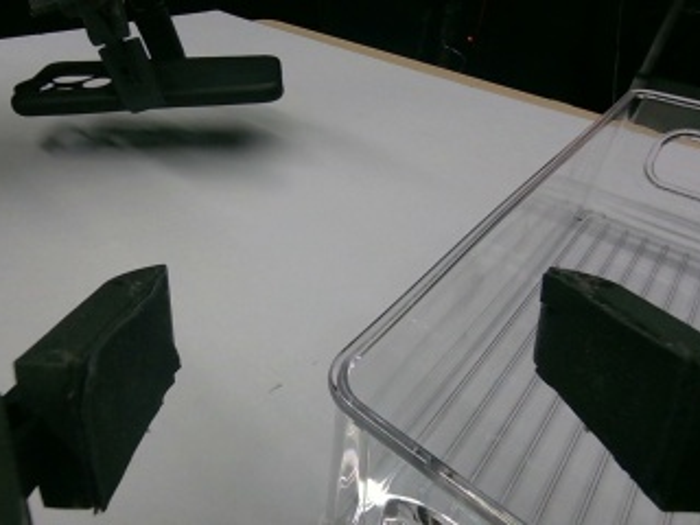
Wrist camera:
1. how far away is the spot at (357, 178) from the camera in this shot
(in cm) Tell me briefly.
In this image, the depth of the spot at (357, 178) is roughly 30.8 cm.
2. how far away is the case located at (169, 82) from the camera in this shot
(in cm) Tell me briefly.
In this image, the depth of the case located at (169, 82) is roughly 28.9 cm.
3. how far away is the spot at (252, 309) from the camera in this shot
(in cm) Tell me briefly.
In this image, the depth of the spot at (252, 309) is roughly 20.7 cm.
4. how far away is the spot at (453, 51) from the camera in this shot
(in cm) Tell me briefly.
In this image, the depth of the spot at (453, 51) is roughly 196.1 cm.
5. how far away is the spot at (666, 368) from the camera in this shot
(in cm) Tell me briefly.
In this image, the depth of the spot at (666, 368) is roughly 7.1 cm.
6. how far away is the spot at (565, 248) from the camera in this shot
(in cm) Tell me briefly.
In this image, the depth of the spot at (565, 248) is roughly 26.6 cm.
